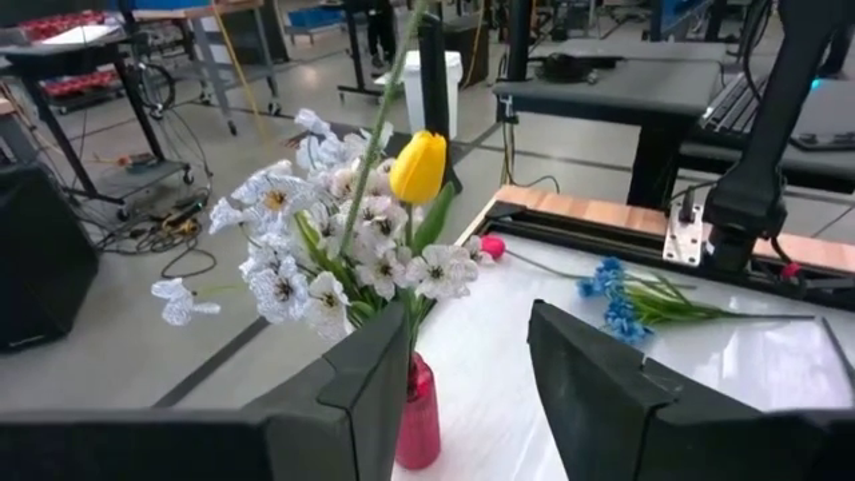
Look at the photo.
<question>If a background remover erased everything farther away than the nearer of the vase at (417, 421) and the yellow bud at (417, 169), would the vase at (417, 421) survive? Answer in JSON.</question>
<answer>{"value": "no"}</answer>
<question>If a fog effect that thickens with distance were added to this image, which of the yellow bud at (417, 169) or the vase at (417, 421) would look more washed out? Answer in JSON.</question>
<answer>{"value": "the vase"}</answer>
